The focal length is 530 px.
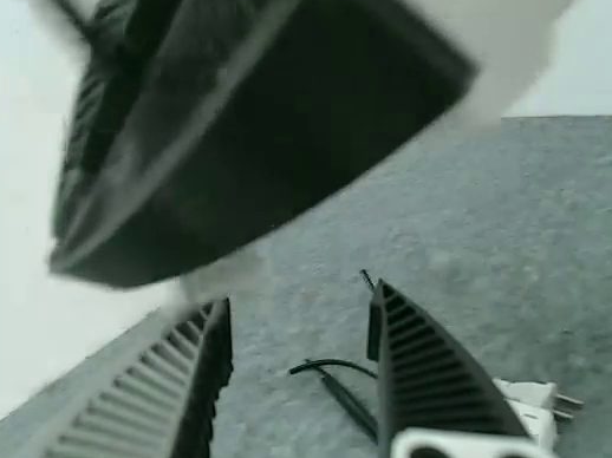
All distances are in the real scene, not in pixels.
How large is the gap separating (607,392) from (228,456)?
23.6 cm

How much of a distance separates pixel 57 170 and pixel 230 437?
28.1cm

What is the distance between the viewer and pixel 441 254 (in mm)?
485

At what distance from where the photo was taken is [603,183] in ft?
1.645

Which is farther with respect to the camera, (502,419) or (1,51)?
(1,51)

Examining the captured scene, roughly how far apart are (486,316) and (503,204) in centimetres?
16.4

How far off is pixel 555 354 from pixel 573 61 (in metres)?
0.417

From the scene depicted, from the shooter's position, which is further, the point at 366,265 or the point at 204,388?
the point at 366,265

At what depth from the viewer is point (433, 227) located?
1.734ft

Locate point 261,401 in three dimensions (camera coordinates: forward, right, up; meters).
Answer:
(0.394, -0.032, -0.126)

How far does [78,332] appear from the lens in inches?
19.98

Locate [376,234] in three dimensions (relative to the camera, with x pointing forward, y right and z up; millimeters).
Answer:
(553, 73, -5)

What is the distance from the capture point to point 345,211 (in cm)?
62.2

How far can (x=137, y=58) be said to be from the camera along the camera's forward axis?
0.289 feet

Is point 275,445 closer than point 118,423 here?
No

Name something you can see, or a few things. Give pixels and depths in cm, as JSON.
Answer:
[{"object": "worktop", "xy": [578, 231], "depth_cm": 45.1}, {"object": "loose plug", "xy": [531, 403], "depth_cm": 30.7}]

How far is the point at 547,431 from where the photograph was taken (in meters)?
0.284

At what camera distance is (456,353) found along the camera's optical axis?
0.323 feet
